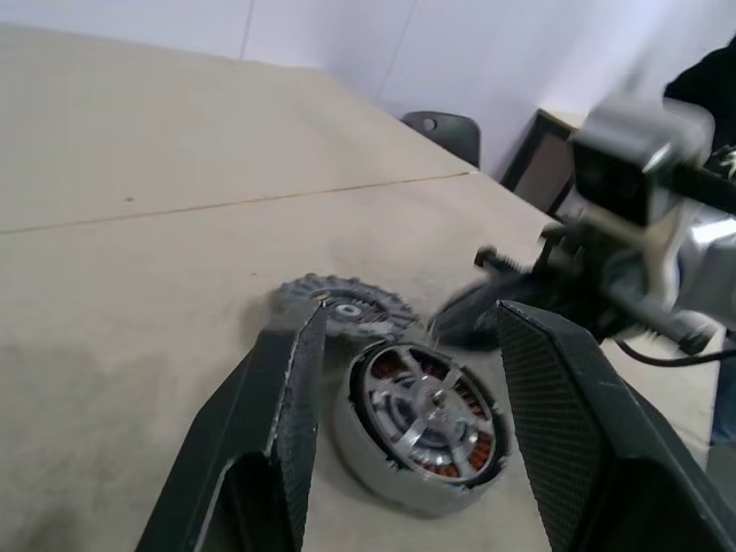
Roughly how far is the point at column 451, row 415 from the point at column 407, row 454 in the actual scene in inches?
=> 1.5 inches
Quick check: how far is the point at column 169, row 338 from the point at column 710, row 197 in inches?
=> 9.7 inches
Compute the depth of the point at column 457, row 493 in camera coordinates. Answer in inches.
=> 7.6 inches
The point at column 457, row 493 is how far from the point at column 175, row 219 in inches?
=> 9.7 inches
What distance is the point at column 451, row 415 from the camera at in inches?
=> 8.9 inches
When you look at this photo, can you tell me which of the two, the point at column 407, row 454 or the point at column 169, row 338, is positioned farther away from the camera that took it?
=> The point at column 169, row 338
